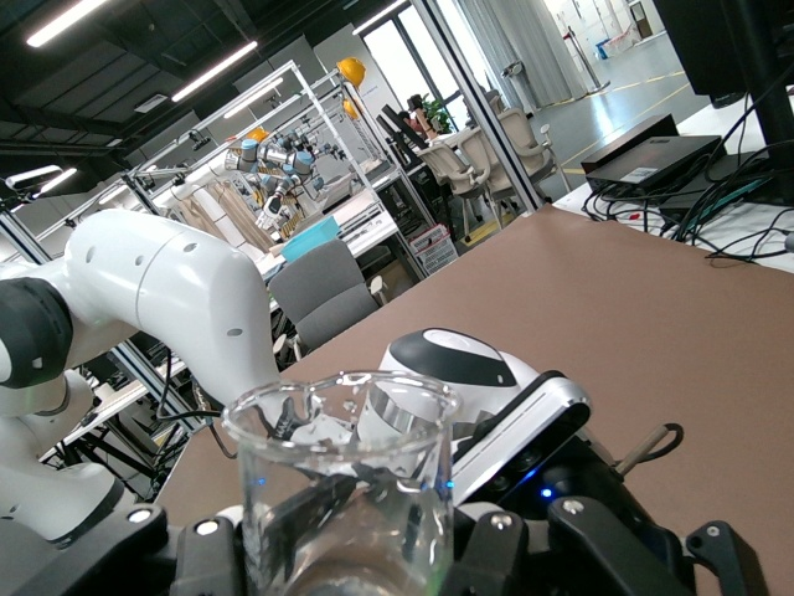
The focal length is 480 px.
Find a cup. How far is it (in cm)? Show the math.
Position in the image: (345, 458)
Edges: (242, 483), (450, 483)
Size in pixels = 450 - 242 = 208 px
True size ≈ 4.1 cm
Depth = focal length × true size / size in pixels = 480 × 4.1 / 208 = 9.5 cm
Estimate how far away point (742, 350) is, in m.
0.531
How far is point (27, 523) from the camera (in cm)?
65.3
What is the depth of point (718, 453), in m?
0.447
